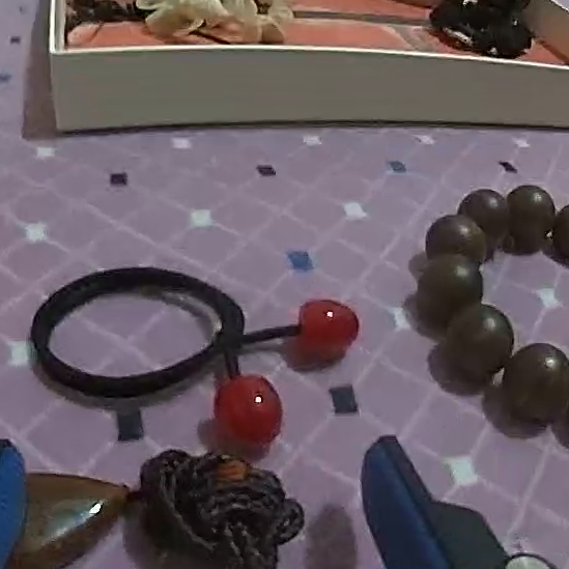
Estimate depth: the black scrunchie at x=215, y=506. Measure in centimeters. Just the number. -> 11.5
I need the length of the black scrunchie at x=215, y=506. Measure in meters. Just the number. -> 0.032
